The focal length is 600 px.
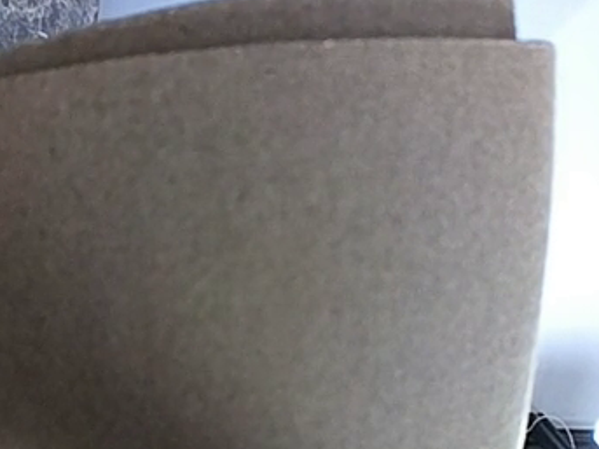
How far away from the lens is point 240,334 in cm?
5.3

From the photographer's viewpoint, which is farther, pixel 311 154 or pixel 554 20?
pixel 554 20

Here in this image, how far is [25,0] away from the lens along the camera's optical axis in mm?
468

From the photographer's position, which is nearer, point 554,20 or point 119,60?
point 119,60

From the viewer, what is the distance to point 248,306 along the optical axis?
0.171 feet

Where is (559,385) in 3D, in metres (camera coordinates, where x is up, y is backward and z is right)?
(-0.262, -0.926, 0.445)

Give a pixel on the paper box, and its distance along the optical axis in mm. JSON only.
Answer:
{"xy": [219, 313], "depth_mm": 52}

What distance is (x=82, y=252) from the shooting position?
0.05 meters

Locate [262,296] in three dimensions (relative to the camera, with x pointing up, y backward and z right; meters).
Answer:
(-0.006, -0.052, -0.003)

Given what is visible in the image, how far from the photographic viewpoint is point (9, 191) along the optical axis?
47 millimetres

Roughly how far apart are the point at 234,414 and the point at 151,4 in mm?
819

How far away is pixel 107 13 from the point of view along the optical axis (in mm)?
748

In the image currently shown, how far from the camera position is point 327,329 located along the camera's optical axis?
54mm

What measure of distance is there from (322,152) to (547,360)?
3.227ft

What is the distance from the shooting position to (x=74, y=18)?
0.61 meters

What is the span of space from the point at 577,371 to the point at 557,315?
116 mm

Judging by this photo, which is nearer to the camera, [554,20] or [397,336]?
[397,336]
